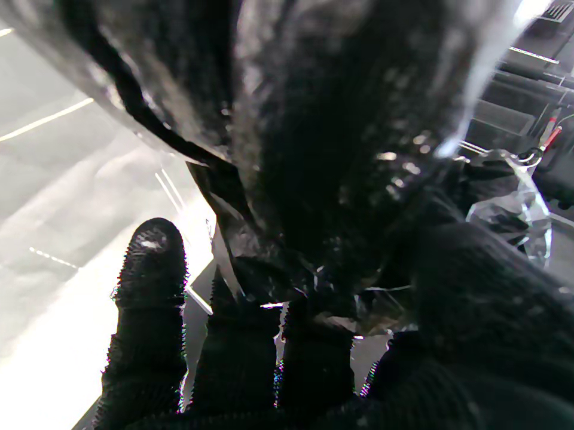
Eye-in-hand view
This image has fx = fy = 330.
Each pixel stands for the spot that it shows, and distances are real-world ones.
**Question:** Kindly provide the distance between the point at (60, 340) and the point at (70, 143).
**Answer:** 10.8 inches

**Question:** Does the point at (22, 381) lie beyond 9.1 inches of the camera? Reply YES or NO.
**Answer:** YES

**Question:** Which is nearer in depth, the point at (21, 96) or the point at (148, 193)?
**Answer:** The point at (21, 96)

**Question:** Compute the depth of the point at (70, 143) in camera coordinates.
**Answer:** 15.1 inches

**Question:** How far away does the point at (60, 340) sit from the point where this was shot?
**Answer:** 18.0 inches

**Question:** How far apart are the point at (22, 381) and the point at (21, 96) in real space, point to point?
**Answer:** 14.6 inches

